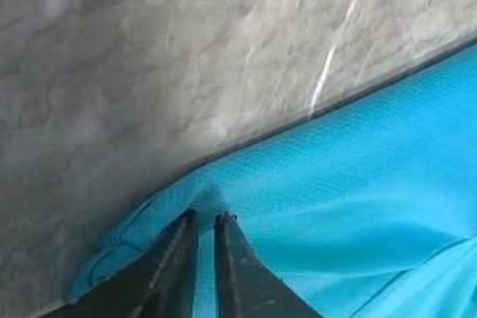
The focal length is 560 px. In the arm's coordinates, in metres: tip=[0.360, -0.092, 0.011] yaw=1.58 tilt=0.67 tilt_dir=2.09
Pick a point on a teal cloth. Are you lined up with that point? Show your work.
Teal cloth: pixel (470, 197)
Going straight down, the gripper lands at: (201, 225)
Error right in the image ≈ 0.129 m
Error up in the image ≈ -0.041 m (as if seen from straight overhead; perspective puts the point's pixel above the landing spot)
Image right, in the arm's axes = (cos(yaw), sin(yaw)) = (cos(1.58), sin(1.58)) = (-0.009, 1.000)
Image up, in the arm's axes = (-sin(yaw), cos(yaw)) = (-1.000, -0.009)
Move = error right × image right + error up × image up = 0.129 × (-0.009, 1.000) + (-0.041) × (-1.000, -0.009) = (0.040, 0.129) m
New position = tip + move = (0.360, -0.092) + (0.040, 0.129) = (0.400, 0.037) m
Distance to move = √(0.040² + 0.129²) = 0.135 m
Lined up (within 0.02 m)? 0.135 ≥ 0.02, so no
